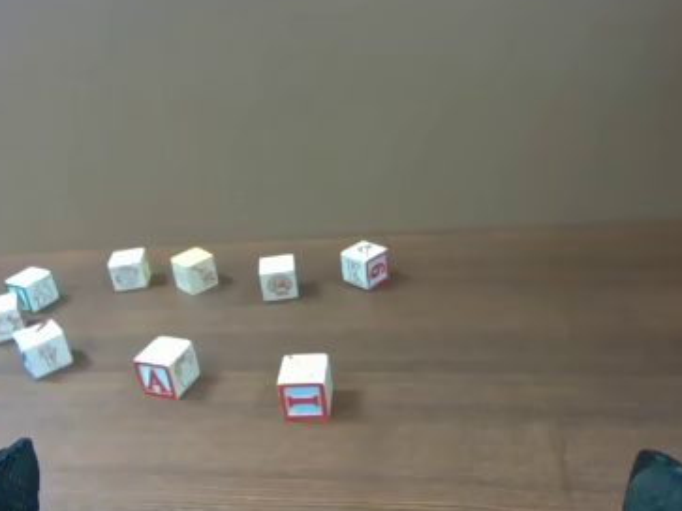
Is the animal-marked cube at [164, 363] small enough across to fit a 3 cm opening?

No

